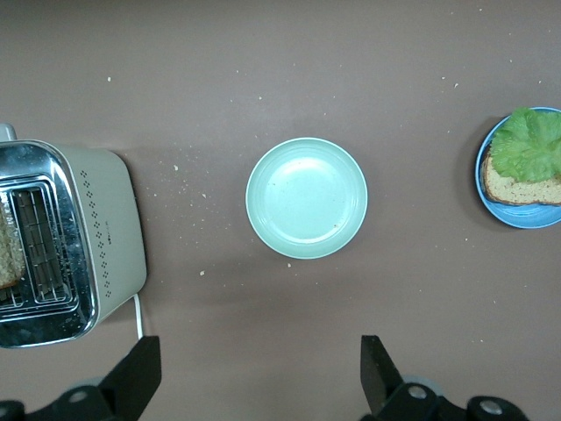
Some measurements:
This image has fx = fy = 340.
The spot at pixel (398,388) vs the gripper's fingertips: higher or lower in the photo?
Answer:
In the photo, the spot at pixel (398,388) appears lower than the gripper's fingertips.
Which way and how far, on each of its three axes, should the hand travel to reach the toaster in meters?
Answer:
Roughly 0.242 metres left, 0.047 metres up and 0.236 metres forward.
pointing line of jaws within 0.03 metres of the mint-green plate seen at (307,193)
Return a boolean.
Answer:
False
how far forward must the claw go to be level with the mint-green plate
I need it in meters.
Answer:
Close to 0.415 metres.
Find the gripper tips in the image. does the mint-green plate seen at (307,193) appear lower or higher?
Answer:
In the image, the mint-green plate seen at (307,193) appears higher than the gripper tips.
